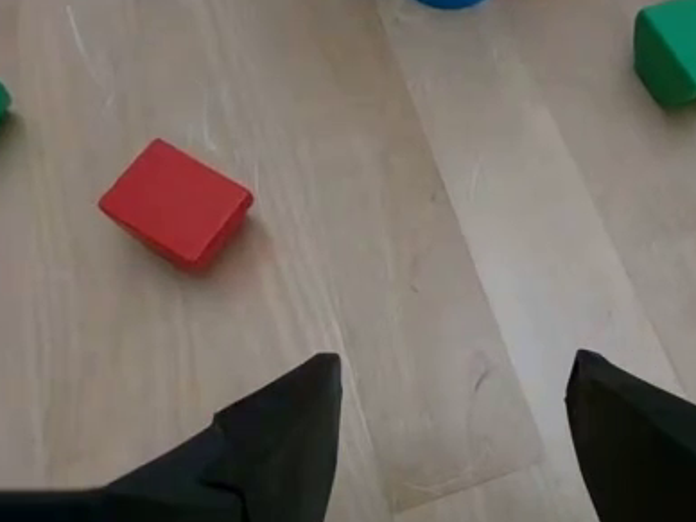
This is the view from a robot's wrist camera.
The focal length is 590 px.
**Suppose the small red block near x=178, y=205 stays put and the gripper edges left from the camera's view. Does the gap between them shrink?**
yes

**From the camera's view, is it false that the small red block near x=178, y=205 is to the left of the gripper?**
no

